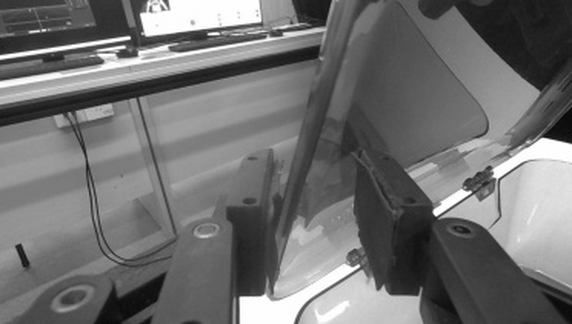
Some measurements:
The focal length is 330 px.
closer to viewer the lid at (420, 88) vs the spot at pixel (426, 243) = the spot at pixel (426, 243)
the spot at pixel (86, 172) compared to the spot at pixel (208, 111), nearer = the spot at pixel (86, 172)
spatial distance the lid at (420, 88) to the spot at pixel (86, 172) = 1.2 meters
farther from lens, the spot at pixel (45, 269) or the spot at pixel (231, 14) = the spot at pixel (231, 14)
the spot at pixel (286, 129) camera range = 1.6 meters
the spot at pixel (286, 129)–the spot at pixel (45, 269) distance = 1.2 meters
